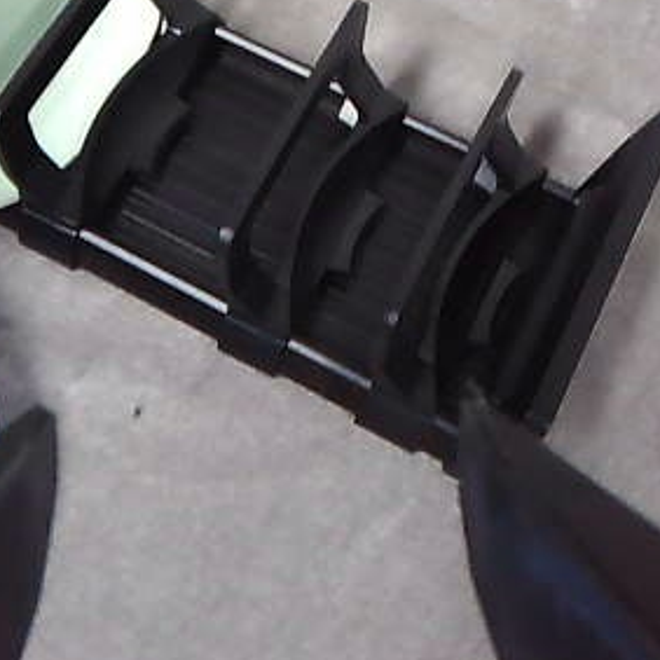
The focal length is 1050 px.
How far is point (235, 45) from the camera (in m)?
0.39
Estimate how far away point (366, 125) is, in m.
0.36
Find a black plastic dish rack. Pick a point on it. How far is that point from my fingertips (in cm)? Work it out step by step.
Where the fingertips would meet: at (261, 439), depth ≈ 12.3 cm
Black plastic dish rack: at (284, 253), depth ≈ 34.5 cm
Forward = object depth - fingertip depth = 34.5 - 12.3 = 22.2 cm
Right of the fingertips ≈ 0.9 cm
Down from the fingertips ≈ -0.7 cm
Distance = sqrt(forward^2 + right^2 + down^2) = sqrt(22.2^2 + 0.9^2 + (-0.7)^2) = 22.2 cm
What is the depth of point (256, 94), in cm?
38.1
